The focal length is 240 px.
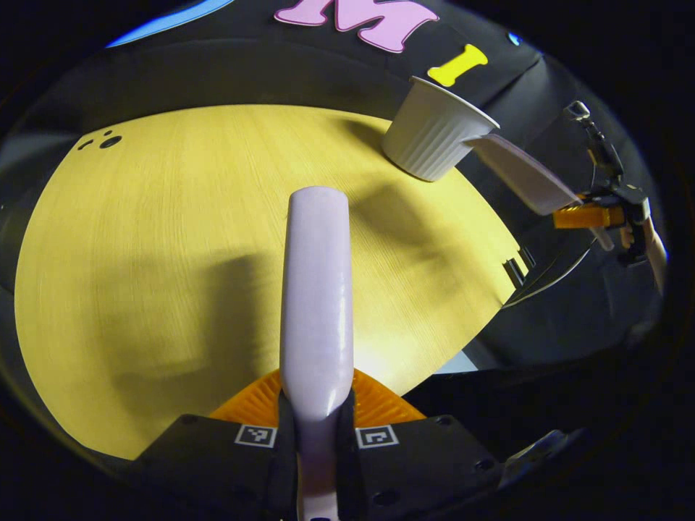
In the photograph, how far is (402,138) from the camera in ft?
1.268

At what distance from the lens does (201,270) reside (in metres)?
0.196

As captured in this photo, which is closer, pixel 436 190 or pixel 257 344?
pixel 257 344

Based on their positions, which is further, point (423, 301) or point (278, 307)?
point (423, 301)

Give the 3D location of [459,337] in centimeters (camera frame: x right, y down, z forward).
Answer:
(16.4, 12.2, 28.9)

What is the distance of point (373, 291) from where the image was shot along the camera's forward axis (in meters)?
0.267

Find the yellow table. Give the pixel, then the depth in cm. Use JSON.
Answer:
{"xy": [140, 289], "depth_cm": 15.5}

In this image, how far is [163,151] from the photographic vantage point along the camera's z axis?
0.243m

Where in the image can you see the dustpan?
(524, 177)

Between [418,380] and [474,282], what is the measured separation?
0.224 metres

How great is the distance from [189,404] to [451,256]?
420mm

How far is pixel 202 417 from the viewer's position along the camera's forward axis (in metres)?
0.056

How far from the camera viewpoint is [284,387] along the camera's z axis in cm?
9.0

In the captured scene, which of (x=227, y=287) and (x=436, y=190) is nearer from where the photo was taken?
(x=227, y=287)

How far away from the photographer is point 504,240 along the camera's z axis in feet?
1.708

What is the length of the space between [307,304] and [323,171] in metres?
0.309

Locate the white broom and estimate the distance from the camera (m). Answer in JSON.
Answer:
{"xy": [316, 289], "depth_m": 0.107}

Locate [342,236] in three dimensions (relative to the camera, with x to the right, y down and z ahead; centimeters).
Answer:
(-0.2, -1.4, 12.4)

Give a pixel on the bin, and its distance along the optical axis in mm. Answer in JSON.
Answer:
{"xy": [434, 134], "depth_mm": 340}

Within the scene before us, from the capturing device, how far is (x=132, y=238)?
0.171 m

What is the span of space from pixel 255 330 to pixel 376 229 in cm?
21.8
